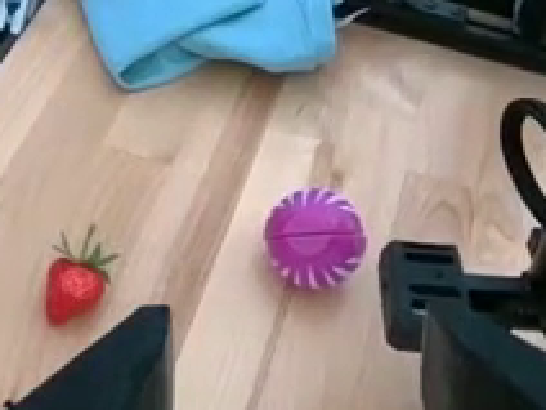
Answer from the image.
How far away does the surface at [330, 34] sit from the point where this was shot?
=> Depth: 55.9 centimetres.
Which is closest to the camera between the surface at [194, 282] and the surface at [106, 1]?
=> The surface at [194, 282] sits closer.
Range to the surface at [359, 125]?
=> Depth: 56.2 centimetres.
